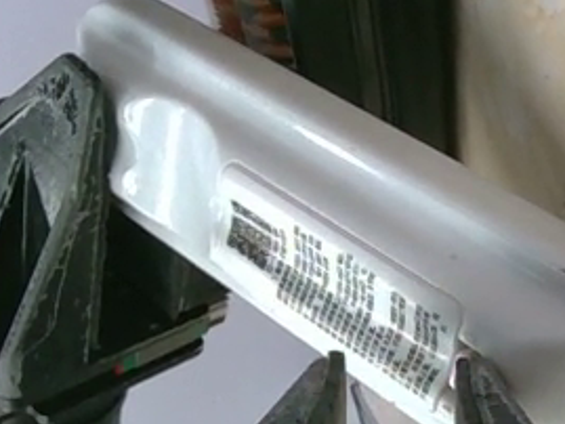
When you look at this picture and think about how far things are from the camera, which would you say is nearer, the surface at (82,97) or the surface at (110,265)?
=> The surface at (82,97)
How far away does the surface at (131,208) sit from the point where this was shot?
=> 8.1 inches
how far away is the surface at (484,385) from the surface at (82,97)
=> 4.1 inches
Compute the depth of the surface at (259,166) in camera coordinates.
=> 6.7 inches
Distance of the surface at (78,269) from the lens?
=> 8.2 inches
Compare the depth of the surface at (484,385) and the surface at (179,416). Which is farther?
=> The surface at (179,416)
Can you estimate how far the surface at (131,208) is from the surface at (179,416)?
=> 24.1 inches
